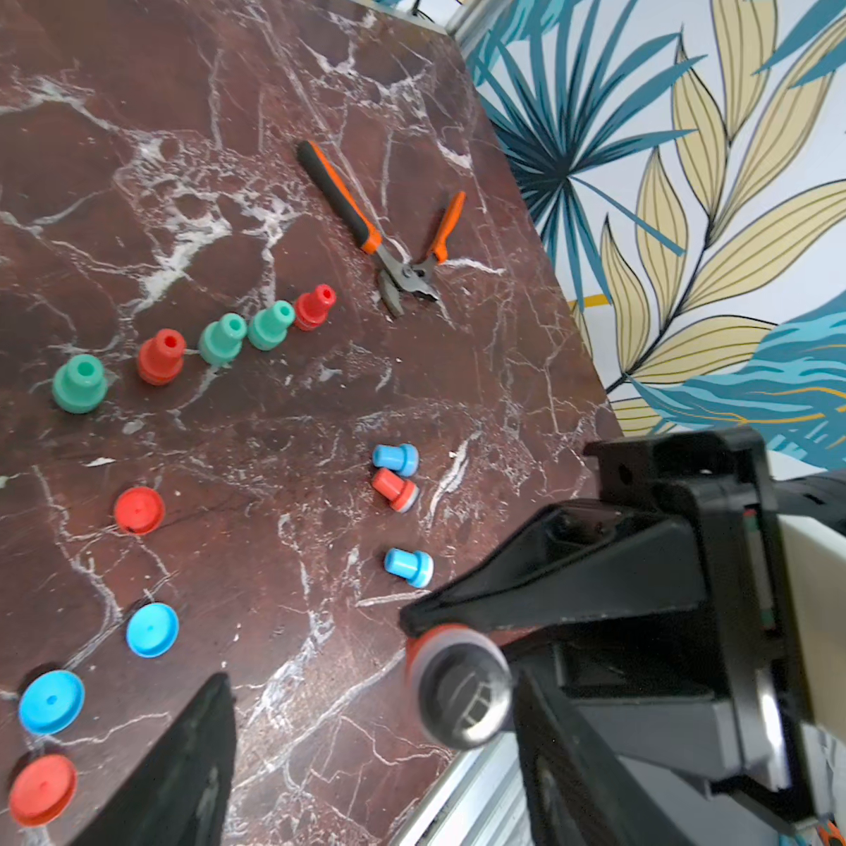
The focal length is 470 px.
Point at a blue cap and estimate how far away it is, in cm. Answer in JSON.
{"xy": [55, 697], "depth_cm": 24.0}
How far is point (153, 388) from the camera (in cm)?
31.2
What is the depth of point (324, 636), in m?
0.338
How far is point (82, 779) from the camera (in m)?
0.240
